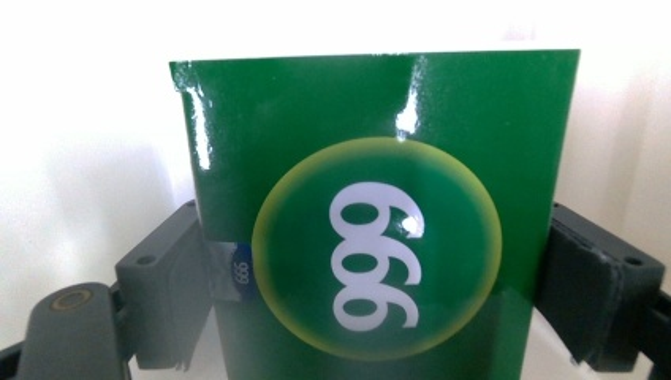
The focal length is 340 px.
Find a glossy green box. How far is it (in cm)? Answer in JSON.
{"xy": [380, 143], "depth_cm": 6.8}
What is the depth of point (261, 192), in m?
0.07
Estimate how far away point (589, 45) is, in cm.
13.5
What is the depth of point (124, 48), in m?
0.14
